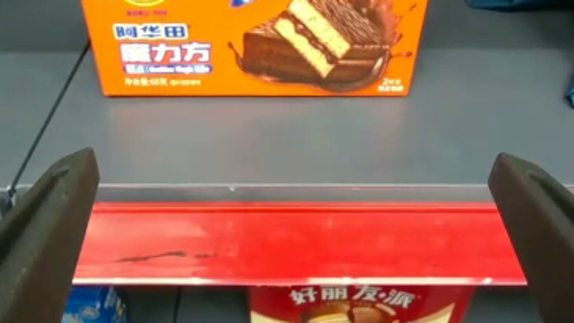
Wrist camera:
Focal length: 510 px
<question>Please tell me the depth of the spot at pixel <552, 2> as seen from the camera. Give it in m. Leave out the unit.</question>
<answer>0.395</answer>
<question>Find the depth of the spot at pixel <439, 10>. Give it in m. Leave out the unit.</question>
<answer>0.405</answer>
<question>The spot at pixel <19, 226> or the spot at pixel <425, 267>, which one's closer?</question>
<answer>spot at pixel <19, 226></answer>
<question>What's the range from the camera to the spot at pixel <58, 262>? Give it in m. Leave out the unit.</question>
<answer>0.098</answer>
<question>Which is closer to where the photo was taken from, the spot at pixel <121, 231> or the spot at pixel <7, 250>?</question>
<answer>spot at pixel <7, 250></answer>
